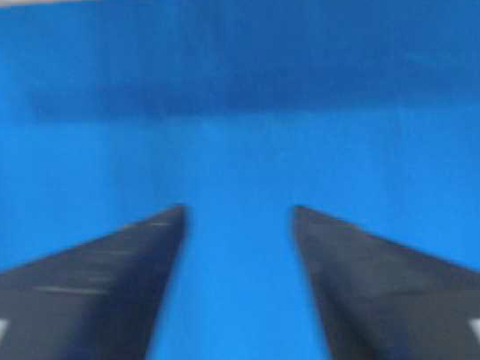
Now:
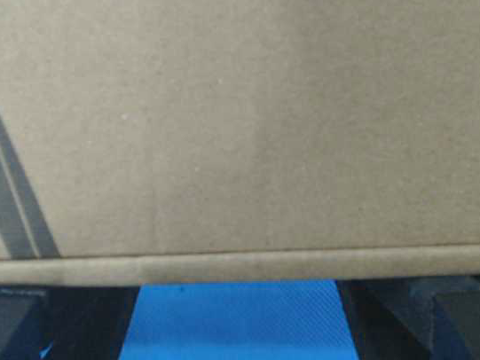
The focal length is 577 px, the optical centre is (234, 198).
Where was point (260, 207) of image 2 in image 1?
out of view
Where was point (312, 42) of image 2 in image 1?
out of view
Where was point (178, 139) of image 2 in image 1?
out of view
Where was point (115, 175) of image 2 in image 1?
out of view
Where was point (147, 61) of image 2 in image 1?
out of view
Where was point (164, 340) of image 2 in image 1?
[207, 114]
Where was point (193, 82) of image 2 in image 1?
out of view
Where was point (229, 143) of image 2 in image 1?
out of view
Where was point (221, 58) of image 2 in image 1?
out of view
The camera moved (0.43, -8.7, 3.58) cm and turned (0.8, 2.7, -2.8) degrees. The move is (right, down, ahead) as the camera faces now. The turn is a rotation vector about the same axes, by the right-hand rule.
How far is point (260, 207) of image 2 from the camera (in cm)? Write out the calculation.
Match in image 1: out of view, so can't triangulate
Depth by eye ≈ 8.7 cm
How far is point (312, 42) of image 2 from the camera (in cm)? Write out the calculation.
Match in image 1: out of view, so can't triangulate
Depth by eye ≈ 7.6 cm
